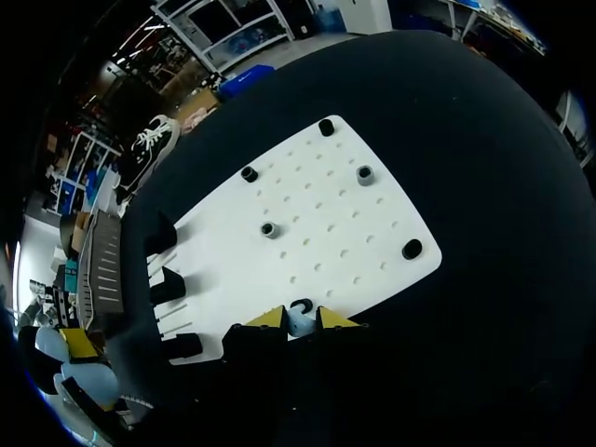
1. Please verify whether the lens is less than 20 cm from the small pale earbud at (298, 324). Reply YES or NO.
YES
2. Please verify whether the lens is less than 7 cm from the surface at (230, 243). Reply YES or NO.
NO
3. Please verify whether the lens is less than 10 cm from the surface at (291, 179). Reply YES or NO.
NO
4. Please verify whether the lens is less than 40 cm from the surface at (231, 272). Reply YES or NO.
YES
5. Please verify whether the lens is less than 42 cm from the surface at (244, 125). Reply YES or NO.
YES
